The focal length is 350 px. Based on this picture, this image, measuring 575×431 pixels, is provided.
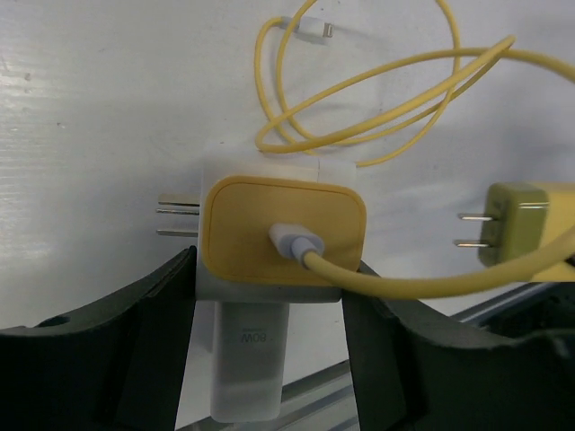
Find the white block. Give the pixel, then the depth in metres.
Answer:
(243, 367), 0.150 metres

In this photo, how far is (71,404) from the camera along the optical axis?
0.063 m

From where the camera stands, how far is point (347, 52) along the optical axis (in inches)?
8.46

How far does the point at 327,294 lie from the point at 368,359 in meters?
0.038

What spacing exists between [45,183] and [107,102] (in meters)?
0.043

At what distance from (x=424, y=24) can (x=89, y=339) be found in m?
0.275

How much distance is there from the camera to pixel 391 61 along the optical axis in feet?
0.769

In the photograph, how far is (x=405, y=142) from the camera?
0.253 metres

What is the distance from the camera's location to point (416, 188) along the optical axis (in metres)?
0.267

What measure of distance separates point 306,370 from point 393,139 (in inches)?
6.73

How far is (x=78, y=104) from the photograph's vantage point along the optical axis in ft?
0.487

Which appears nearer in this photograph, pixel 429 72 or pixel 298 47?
pixel 298 47

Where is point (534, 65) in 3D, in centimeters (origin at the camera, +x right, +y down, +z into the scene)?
(23.2, -14.2, 32.5)

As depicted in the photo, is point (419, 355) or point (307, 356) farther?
point (307, 356)

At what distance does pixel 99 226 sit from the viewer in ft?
0.525

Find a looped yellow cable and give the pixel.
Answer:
[374,71]

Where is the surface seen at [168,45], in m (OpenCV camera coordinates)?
(-0.055, -0.081, 0.163)

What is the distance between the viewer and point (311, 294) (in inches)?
5.40

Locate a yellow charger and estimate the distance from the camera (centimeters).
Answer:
(238,215), 11.1 centimeters

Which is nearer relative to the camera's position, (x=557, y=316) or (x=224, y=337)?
(x=224, y=337)
